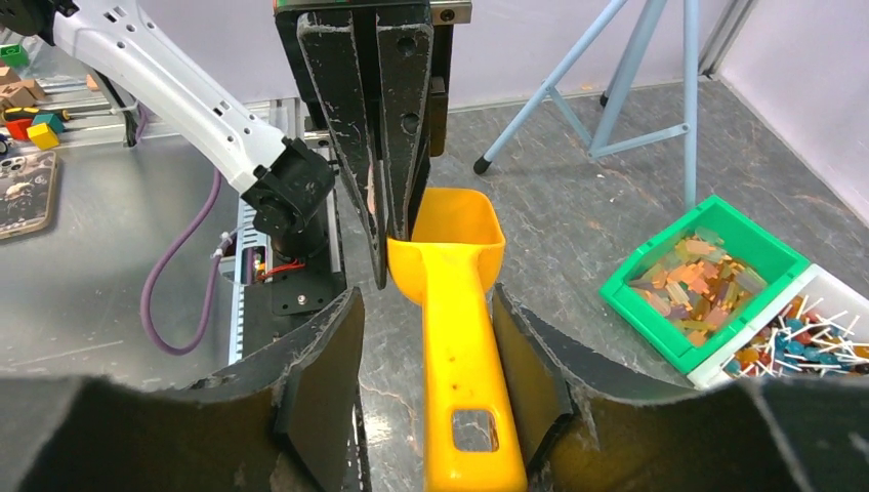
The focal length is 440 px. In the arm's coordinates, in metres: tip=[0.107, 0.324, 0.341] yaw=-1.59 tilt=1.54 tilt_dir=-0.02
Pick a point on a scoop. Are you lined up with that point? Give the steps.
Scoop: at (458, 349)
Going straight down, the gripper lands at: (427, 299)
Offset right in the picture: about 0.009 m
Offset up in the picture: about -0.023 m
Picture right, in the arm's axes = (cos(yaw), sin(yaw)) = (cos(-1.59), sin(-1.59)) = (-0.019, -1.000)
Picture up, in the arm's axes = (-sin(yaw), cos(yaw)) = (1.000, -0.019)
Move = offset right * picture right + offset up * picture up = 0.009 * (-0.019, -1.000) + (-0.023) * (1.000, -0.019) = (-0.023, -0.009) m
Goal = tip + move = (0.107, 0.324) + (-0.023, -0.009) = (0.084, 0.315) m
Length of the move = sqrt((-0.023)^2 + (-0.009)^2) = 0.025 m
Lined up (within 0.02 m)? 0.025 >= 0.02, so no
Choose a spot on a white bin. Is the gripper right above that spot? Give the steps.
White bin: at (763, 320)
Going straight down, the gripper lands at: (427, 299)
Offset right in the picture: about 0.327 m
Offset up in the picture: about 0.123 m (measured parallel to the ground, though from here the point appears below the landing spot)
Picture right, in the arm's axes = (cos(yaw), sin(yaw)) = (cos(-1.59), sin(-1.59)) = (-0.019, -1.000)
Picture up, in the arm's axes = (-sin(yaw), cos(yaw)) = (1.000, -0.019)
Move = offset right * picture right + offset up * picture up = 0.327 * (-0.019, -1.000) + 0.123 * (1.000, -0.019) = (0.117, -0.329) m
Goal = tip + move = (0.107, 0.324) + (0.117, -0.329) = (0.224, -0.005) m
Length of the move = sqrt(0.117^2 + (-0.329)^2) = 0.349 m
Lined up (within 0.02 m)? 0.349 >= 0.02, so no
